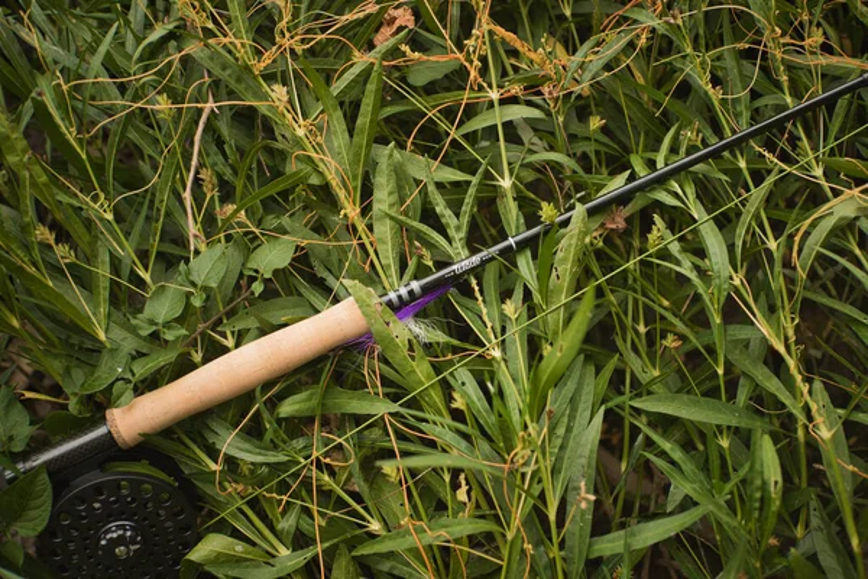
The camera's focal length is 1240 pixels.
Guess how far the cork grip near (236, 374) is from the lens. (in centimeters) 80.2cm
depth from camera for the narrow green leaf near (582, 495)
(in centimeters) 75.9cm
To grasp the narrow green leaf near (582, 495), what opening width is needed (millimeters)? 16mm
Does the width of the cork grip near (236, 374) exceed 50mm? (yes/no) no
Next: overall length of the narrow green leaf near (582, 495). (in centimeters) 11.4cm
